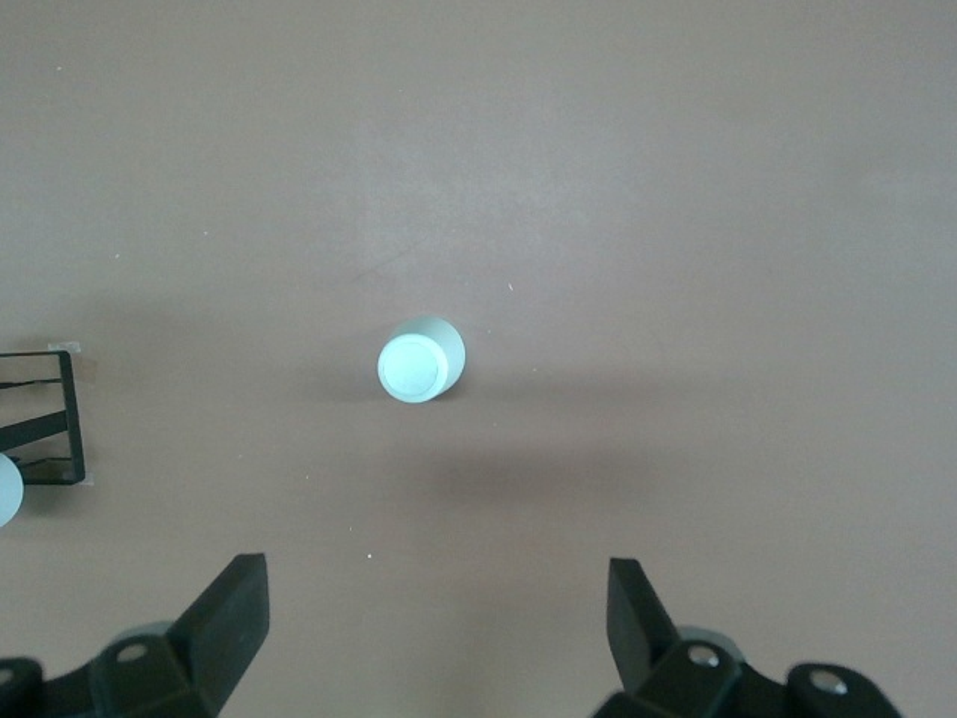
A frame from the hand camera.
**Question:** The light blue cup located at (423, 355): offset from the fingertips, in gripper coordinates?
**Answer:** Left by 3.2 centimeters, up by 3.0 centimeters, forward by 29.8 centimeters.

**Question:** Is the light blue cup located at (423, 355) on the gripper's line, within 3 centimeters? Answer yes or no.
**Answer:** No.

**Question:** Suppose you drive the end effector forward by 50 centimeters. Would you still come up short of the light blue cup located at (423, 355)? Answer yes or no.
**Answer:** No.

